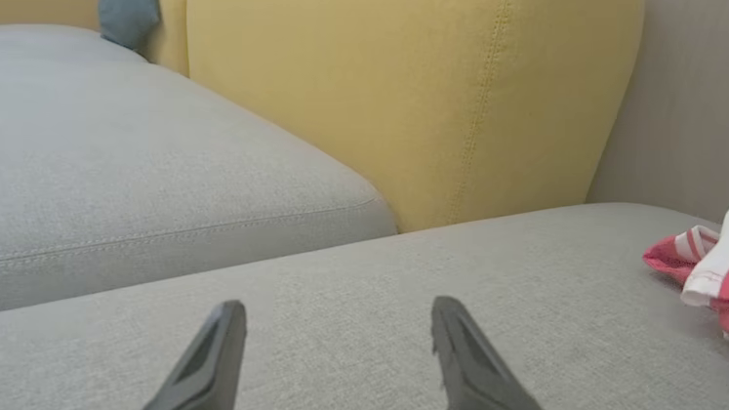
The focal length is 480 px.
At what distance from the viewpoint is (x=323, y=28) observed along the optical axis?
80.3 centimetres

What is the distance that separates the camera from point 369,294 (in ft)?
0.990

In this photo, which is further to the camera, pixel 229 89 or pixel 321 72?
pixel 229 89

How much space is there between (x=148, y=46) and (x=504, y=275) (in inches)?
65.81

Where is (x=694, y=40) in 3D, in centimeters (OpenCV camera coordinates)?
(43.0, -21.3, 66.8)

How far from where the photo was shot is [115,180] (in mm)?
494

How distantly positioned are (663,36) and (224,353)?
0.791m

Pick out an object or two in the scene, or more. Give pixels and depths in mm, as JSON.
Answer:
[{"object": "yellow backrest", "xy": [415, 56], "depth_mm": 637}]

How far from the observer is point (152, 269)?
44.1cm

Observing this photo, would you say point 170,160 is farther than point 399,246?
Yes

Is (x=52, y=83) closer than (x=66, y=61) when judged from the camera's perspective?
Yes

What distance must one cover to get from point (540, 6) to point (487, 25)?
5.9 cm

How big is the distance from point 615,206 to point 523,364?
442 mm

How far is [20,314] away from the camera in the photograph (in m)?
0.258

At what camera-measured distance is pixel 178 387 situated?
74 millimetres

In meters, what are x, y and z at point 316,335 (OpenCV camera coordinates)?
(-0.026, 0.071, 0.253)

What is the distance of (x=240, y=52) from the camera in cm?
109.5

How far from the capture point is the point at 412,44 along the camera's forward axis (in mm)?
639
